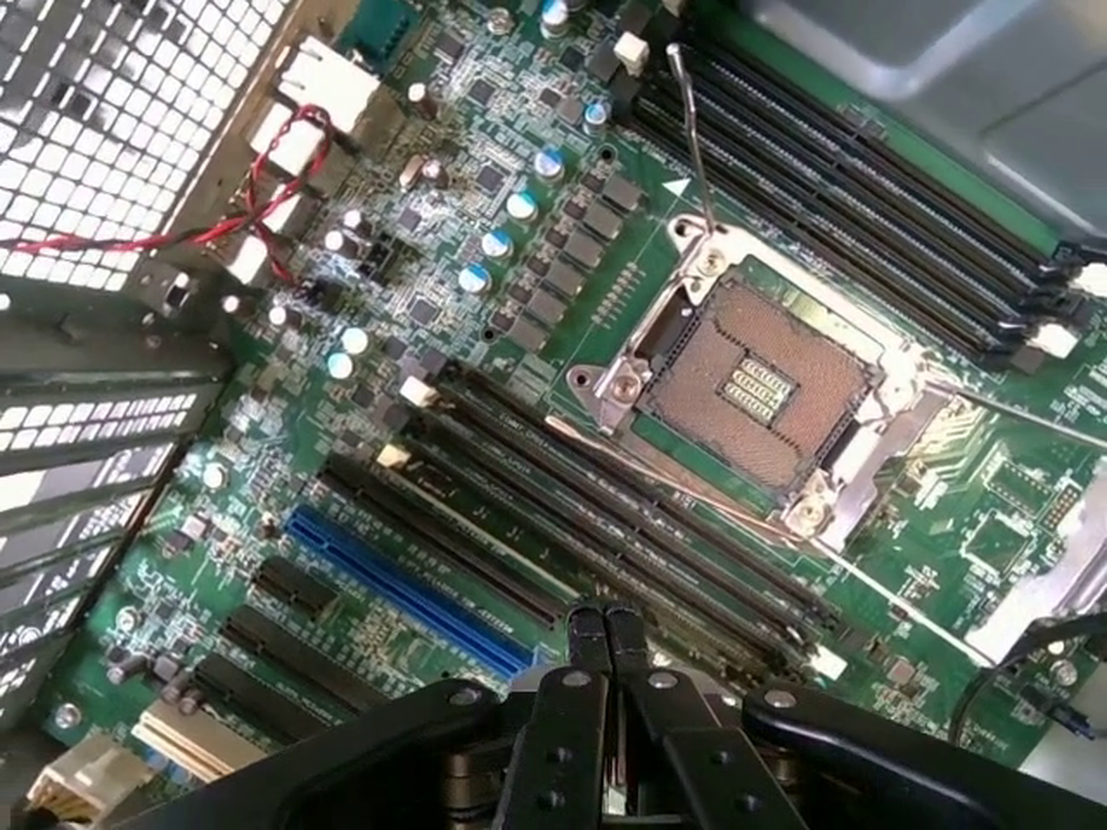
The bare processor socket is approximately 2.3 inches in width.
